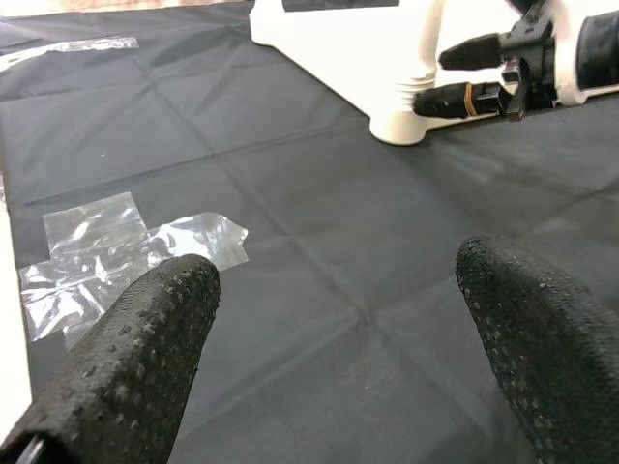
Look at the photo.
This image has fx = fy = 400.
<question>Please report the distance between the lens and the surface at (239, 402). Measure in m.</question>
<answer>approximately 0.188 meters</answer>
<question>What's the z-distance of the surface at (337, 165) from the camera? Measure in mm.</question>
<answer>approximately 342 millimeters</answer>
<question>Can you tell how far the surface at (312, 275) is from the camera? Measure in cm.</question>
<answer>approximately 24.7 centimeters</answer>
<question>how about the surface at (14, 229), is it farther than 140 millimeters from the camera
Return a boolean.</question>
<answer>true</answer>
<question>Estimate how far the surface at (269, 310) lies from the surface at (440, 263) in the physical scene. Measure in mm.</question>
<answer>approximately 118 millimeters</answer>
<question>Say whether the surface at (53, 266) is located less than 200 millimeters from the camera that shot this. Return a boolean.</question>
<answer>false</answer>
